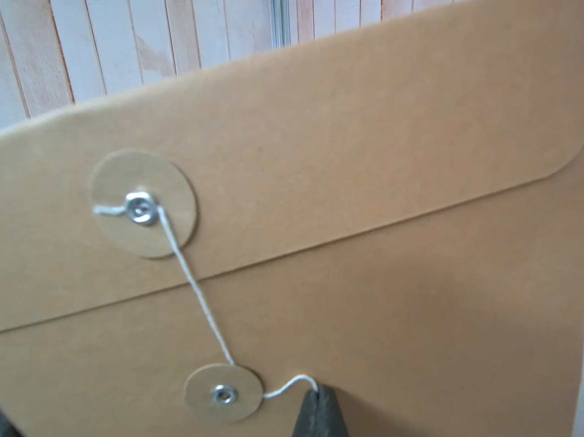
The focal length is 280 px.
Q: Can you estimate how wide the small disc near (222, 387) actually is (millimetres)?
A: 24 millimetres
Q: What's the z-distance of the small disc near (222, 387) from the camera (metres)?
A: 0.09 metres
